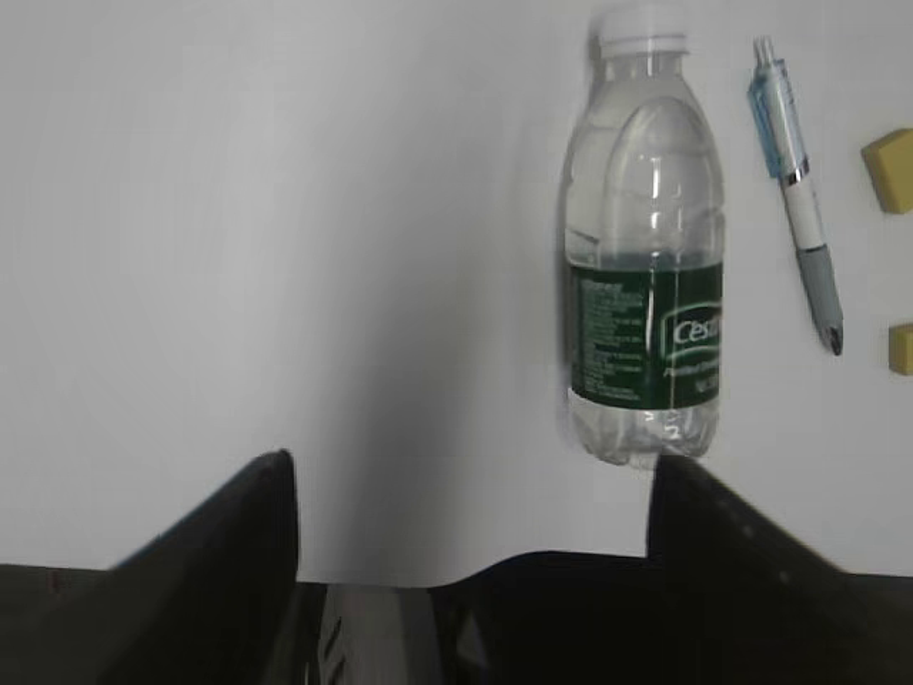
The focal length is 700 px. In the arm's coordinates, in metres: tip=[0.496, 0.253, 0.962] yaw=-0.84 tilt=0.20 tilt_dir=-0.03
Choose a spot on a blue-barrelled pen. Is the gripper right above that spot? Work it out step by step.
Blue-barrelled pen: at (796, 194)
Where the gripper would land: (404, 297)
Gap right in the picture ≈ 0.168 m
Gap up in the picture ≈ 0.042 m
Picture right, in the arm's axes = (cos(yaw), sin(yaw)) = (cos(-0.84), sin(-0.84)) = (0.667, -0.745)
Picture up, in the arm's axes = (-sin(yaw), cos(yaw)) = (0.745, 0.667)
Move = gap right * picture right + gap up * picture up = 0.168 * (0.667, -0.745) + 0.042 * (0.745, 0.667) = (0.143, -0.097) m
Goal = tip + move = (0.496, 0.253) + (0.143, -0.097) = (0.639, 0.156) m
Distance to move = sqrt(0.143^2 + (-0.097)^2) = 0.173 m
Lined up (within 0.02 m)? 0.173 >= 0.02, so no
